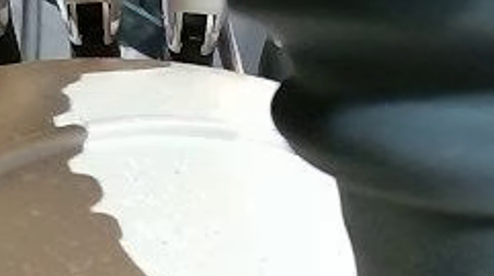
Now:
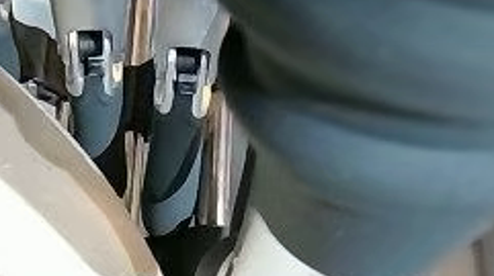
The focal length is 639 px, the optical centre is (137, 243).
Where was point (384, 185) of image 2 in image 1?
moved
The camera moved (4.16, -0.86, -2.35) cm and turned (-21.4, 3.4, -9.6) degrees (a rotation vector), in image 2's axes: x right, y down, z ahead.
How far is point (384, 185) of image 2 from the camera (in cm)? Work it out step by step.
In image 1: it moved, so can't triangulate
Depth ~ 6.8 cm
